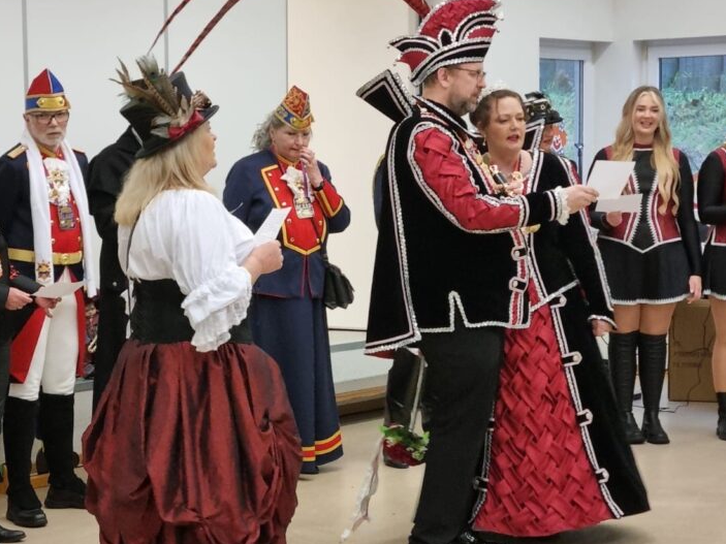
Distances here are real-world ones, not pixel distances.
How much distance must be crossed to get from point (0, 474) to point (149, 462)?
2.62 metres

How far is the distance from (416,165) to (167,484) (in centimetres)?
141

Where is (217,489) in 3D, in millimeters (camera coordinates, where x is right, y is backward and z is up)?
(-351, -3407, -526)

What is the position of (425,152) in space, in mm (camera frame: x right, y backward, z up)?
(192, -4327, 365)

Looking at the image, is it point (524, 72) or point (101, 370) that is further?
point (524, 72)

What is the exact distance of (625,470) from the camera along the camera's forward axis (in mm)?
4760

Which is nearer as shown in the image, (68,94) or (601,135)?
(68,94)

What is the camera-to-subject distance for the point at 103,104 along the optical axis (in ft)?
21.3

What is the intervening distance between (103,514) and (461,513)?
1.39m

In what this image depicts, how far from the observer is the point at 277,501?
3545 millimetres

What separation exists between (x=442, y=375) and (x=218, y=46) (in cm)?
322

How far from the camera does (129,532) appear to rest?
11.2ft

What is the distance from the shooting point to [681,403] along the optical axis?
26.0 ft

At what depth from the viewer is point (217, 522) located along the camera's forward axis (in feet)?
11.2

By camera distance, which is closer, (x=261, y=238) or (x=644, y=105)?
(x=261, y=238)

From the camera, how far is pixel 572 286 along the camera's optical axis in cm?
472

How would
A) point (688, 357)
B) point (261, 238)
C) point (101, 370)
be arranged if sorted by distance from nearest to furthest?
point (261, 238) < point (101, 370) < point (688, 357)

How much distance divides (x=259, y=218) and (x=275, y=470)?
260cm

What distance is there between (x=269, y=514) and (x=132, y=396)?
0.45 m

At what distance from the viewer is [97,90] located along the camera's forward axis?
6481 mm

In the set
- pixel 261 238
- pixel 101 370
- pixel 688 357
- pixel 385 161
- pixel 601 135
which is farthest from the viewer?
pixel 601 135

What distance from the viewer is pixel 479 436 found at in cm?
447

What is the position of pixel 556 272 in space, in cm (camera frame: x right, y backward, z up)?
(64, -469, 0)
